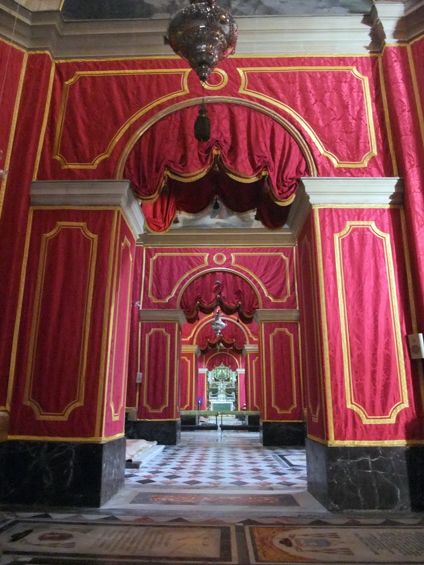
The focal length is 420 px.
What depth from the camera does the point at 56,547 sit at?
8.48 ft

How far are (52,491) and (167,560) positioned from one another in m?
1.69

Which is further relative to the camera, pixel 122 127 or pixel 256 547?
pixel 122 127

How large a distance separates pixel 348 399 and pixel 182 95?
364 cm

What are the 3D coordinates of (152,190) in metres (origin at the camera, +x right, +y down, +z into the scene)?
(-0.63, -0.98, 4.44)

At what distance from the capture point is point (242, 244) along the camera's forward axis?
382 inches

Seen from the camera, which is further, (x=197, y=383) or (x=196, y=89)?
(x=197, y=383)

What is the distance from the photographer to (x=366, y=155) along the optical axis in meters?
4.41

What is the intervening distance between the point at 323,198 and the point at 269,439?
6.09m

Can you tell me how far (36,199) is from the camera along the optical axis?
4332 millimetres

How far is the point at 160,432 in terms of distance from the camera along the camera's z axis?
8859 millimetres

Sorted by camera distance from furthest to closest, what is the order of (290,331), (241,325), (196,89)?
(241,325) > (290,331) > (196,89)

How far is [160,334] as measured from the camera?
30.3 feet

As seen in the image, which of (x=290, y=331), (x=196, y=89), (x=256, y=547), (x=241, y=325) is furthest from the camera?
(x=241, y=325)

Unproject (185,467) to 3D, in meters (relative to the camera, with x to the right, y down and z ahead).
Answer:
(-0.39, 2.75, 6.25)

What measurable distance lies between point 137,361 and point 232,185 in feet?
17.5

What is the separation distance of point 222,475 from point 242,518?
2.36 meters

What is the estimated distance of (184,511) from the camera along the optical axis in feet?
11.6

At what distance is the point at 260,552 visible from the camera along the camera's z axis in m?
2.55

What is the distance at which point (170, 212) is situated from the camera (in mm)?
5277

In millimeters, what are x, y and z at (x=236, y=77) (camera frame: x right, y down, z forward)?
(278, -2323, 4754)

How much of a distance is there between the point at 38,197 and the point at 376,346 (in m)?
3.65

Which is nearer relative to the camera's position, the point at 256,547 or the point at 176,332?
the point at 256,547
